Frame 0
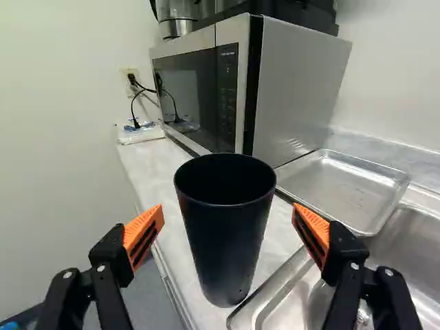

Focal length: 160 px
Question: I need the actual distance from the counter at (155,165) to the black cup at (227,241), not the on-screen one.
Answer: It's about 45.3 centimeters.

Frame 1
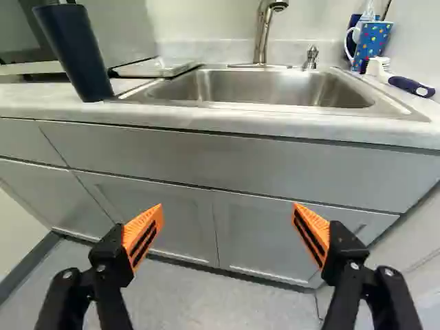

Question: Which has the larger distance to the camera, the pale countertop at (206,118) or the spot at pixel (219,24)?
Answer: Probably the spot at pixel (219,24).

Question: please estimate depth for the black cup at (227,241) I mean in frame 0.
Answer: Maybe 12.6 centimeters.

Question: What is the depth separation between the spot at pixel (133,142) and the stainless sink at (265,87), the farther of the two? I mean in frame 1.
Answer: About 28.4 centimeters further away.

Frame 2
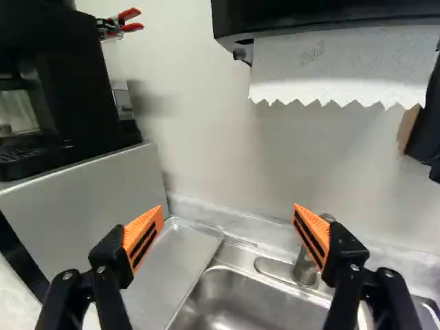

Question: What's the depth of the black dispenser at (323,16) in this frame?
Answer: About 16.0 centimeters from the camera.

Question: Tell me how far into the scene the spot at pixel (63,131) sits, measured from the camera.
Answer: Roughly 32.3 centimeters from the viewpoint.

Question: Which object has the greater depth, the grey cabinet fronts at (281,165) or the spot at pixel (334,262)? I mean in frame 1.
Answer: The grey cabinet fronts at (281,165) is further away.

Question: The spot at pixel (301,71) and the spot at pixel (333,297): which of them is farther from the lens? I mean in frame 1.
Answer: The farther one is the spot at pixel (301,71).

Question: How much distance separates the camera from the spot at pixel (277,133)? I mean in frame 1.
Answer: Roughly 30.0 centimeters from the viewpoint.

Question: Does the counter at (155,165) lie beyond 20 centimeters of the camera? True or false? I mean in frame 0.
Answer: True

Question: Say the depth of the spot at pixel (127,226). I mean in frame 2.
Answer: It's about 14.3 centimeters away.

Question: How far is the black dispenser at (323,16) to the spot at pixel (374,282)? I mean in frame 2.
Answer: ~23.5 centimeters

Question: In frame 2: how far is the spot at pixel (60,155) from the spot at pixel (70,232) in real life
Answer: About 15.8 centimeters, straight-line.

